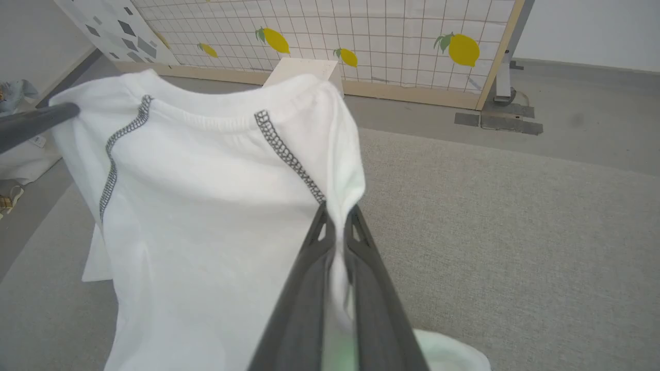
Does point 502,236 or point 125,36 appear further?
point 125,36

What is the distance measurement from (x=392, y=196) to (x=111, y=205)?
11.33 inches

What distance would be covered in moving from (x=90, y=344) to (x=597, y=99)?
1.29 metres

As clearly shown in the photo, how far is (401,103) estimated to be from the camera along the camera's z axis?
2.913ft

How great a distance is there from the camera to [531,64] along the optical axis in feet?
2.66

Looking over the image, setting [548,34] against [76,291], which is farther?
[548,34]

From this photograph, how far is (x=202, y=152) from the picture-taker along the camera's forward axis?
0.576 feet

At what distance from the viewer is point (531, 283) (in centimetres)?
24.4

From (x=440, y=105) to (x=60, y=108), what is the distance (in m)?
0.90

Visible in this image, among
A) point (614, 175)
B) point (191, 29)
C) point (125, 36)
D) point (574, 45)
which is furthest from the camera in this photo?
point (125, 36)

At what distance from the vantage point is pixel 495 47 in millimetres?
637

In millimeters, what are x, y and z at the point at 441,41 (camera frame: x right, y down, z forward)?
(300, -384, 675)

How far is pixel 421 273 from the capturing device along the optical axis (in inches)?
10.42

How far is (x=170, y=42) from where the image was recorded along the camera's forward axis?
103.6 cm

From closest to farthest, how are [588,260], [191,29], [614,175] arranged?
[588,260], [614,175], [191,29]

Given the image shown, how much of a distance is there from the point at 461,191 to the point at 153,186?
0.32 metres

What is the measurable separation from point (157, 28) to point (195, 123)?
116.9 cm

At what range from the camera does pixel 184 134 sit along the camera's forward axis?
177mm

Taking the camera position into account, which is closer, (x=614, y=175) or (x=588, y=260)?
(x=588, y=260)

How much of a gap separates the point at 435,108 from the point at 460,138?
14.8 cm

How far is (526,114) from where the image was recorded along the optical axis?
76.5 centimetres

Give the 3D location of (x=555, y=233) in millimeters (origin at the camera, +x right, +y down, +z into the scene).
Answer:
(243, 53, 266)

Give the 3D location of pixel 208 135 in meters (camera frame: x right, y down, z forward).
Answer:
(-0.082, -0.033, 0.170)
